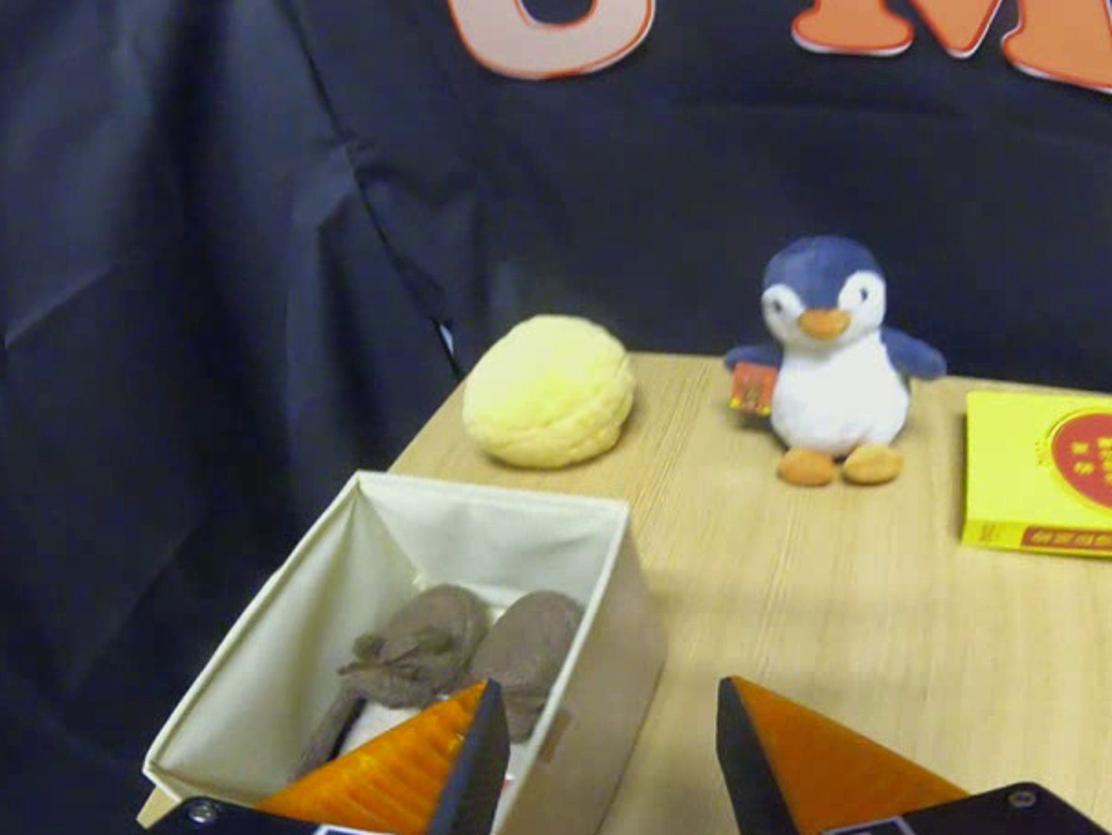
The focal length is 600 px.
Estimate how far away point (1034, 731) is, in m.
0.286
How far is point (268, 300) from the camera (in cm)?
81.8
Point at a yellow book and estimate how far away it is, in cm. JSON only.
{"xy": [1101, 472], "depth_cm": 37.9}
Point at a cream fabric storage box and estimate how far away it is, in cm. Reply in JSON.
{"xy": [595, 624], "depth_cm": 26.5}
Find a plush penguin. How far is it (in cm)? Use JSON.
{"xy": [834, 367], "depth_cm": 46.7}
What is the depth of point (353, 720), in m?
0.362
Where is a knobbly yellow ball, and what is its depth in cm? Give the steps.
Location: (547, 393)
Edge pixels: (463, 393), (633, 393)
Apparent size = 633 − 463 = 170 px
True size ≈ 16.1 cm
Depth = focal length × true size ÷ apparent size = 600 × 16.1 ÷ 170 = 56.8 cm
